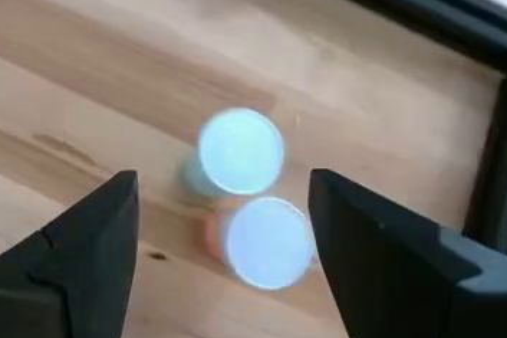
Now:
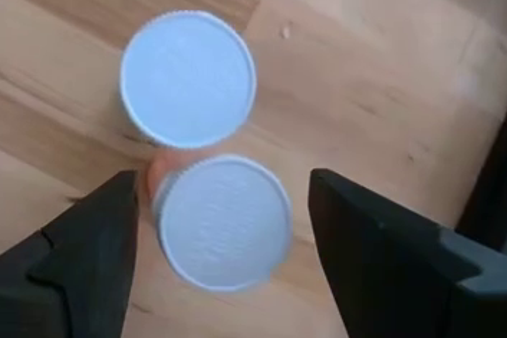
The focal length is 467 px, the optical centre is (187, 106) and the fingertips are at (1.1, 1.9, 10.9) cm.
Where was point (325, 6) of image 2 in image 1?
[326, 97]
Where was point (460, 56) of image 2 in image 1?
[434, 126]
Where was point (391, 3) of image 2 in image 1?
[375, 90]
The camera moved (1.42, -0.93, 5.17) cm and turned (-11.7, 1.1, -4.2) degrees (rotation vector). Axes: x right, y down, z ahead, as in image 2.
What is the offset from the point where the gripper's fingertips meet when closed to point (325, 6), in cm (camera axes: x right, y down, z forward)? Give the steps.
Same point in image 1: (326, 97)
Lens distortion: small
With the camera's turn undone = (326, 97) rotated by (11.7, -1.1, 4.2) degrees = (323, 10)
Parallax in y = 10 - 6 = 4 px, too small to triangulate
Depth by eye ~ 15.8 cm
Right of the camera = (x - centre x) * depth / focal length = (325 - 187) * 15.8 / 467 = 4.7 cm
Down from the camera = (y - centre y) * depth / focal length = (6 - 106) * 15.8 / 467 = -3.4 cm
Offset = (right, down, depth) - fingertips = (4.7, -3.4, 15.8) - (1.1, 1.9, 10.9) = (3.6, -5.3, 4.9) cm
Between the fingers? no
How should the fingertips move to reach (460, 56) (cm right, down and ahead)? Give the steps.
Same point in image 1: (434, 126)
Lens distortion: small
With the camera's turn undone = (434, 126) rotated by (11.7, -1.1, 4.2) degrees = (426, 48)
Parallax in x = 426 - 460 = -34 px
Pixels from centre = 426 - 187 = 239 px
Depth = (focal length * move right - pixels from centre * move ahead) / parallax = (467 * 1.42 - 239 * 5.17) / (-34) = (663.14 - 1235.63) / (-34) = -572.49 / (-34) = 16.8 cm
Right of the camera = (x - centre x) * depth / focal length = (460 - 187) * 16.8 / 467 = 9.8 cm
Down from the camera = (y - centre y) * depth / focal length = (56 - 106) * 16.8 / 467 = -1.8 cm
Offset = (right, down, depth) - fingertips = (9.8, -1.8, 16.8) - (1.1, 1.9, 10.9) = (8.7, -3.7, 5.9) cm
Between the fingers? no
